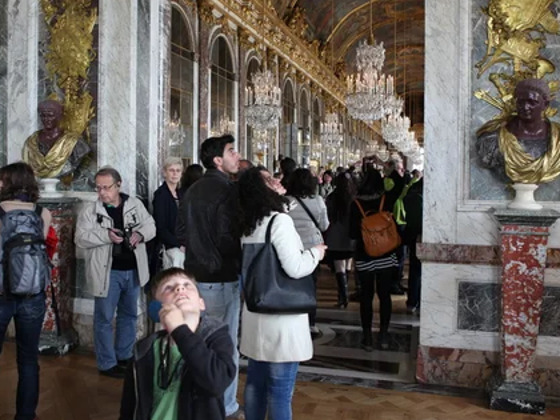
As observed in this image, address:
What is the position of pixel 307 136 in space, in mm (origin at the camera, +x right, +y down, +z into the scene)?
(890, -2395, 18798)

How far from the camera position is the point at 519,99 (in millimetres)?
4227

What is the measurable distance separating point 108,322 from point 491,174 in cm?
326

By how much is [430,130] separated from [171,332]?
132 inches

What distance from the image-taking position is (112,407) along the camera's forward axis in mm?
4119

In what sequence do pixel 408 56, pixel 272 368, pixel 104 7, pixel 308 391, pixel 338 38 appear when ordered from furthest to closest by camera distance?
pixel 408 56
pixel 338 38
pixel 104 7
pixel 308 391
pixel 272 368

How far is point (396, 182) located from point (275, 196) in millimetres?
4137

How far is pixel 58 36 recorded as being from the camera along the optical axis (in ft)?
18.2

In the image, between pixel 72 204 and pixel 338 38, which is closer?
pixel 72 204

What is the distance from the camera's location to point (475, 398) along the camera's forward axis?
4377 millimetres

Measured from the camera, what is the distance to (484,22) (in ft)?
14.8

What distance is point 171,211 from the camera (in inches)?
198

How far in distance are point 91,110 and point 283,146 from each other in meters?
10.3

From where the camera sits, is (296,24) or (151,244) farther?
(296,24)

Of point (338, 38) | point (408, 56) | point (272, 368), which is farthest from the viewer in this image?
point (408, 56)

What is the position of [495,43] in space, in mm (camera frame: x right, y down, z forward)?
(1678, -1300, 4491)

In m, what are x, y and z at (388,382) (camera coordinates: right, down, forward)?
(0.87, 1.38, 4.68)

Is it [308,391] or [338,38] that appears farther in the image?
[338,38]

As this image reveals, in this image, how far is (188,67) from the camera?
9.71 metres

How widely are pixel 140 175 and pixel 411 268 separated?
11.7 feet

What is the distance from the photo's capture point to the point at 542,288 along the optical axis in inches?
163

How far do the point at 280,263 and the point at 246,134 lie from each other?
962 centimetres

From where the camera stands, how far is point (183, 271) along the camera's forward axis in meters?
2.02
